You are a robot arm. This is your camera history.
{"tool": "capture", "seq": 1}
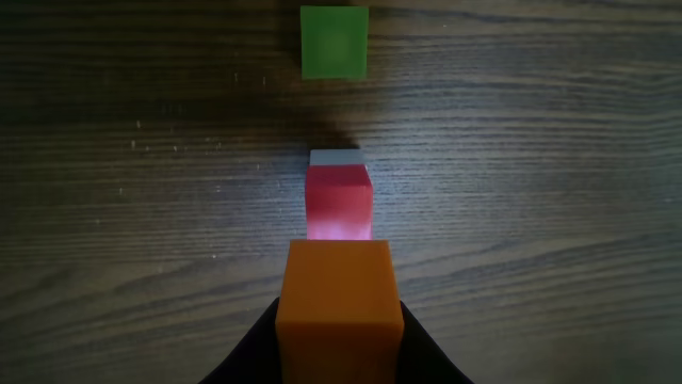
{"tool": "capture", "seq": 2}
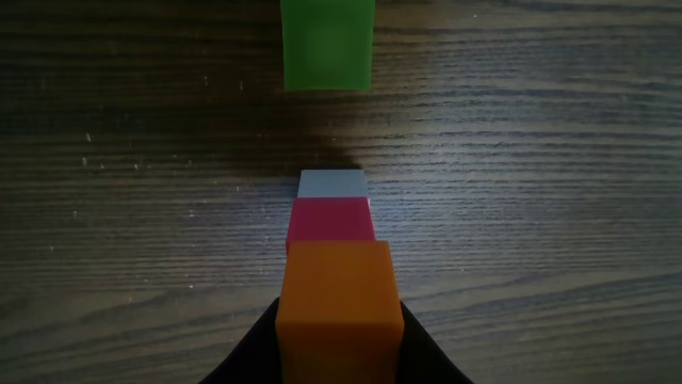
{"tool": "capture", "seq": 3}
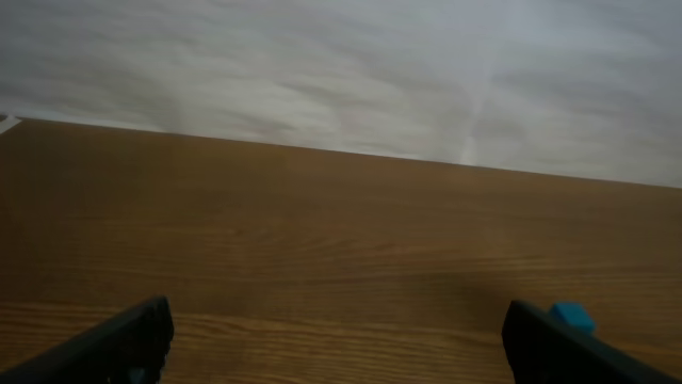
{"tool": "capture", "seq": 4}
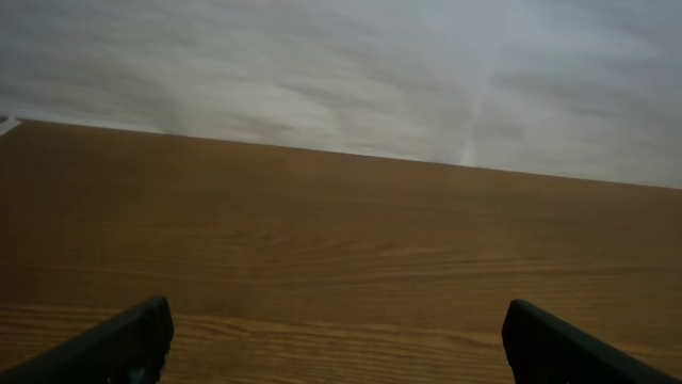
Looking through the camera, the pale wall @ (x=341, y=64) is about 55.7 centimetres away.
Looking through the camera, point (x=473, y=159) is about 64.6 centimetres away.
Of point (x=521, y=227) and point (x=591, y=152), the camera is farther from point (x=591, y=152).
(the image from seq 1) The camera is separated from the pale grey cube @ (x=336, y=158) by 16.5 centimetres.
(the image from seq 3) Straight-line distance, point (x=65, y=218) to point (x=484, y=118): 62.8 centimetres.
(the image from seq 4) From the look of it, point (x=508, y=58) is 55.7 centimetres from the camera.
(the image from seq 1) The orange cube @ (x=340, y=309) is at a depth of 7.4 centimetres.
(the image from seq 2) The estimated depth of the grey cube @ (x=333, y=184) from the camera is 13.1 centimetres.
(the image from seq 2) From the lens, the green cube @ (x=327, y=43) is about 9.6 centimetres away.
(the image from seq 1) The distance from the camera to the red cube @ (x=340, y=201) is 12.9 centimetres.
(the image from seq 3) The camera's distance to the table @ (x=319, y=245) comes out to 39.3 centimetres.
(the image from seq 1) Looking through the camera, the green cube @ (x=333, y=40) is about 13.1 centimetres away.
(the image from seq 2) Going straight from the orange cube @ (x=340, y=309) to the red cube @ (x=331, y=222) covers 3.7 centimetres.
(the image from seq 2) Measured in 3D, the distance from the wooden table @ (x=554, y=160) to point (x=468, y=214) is 4.1 centimetres.
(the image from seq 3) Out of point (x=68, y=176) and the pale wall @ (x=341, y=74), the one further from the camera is the pale wall @ (x=341, y=74).
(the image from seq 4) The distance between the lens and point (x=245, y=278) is 33.9 centimetres.
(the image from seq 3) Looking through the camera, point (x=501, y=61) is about 55.9 centimetres away.
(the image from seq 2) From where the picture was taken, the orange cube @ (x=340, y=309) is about 7.3 centimetres away.
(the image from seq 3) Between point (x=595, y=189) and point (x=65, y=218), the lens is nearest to point (x=65, y=218).
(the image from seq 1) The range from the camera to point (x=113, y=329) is 21.3 centimetres.
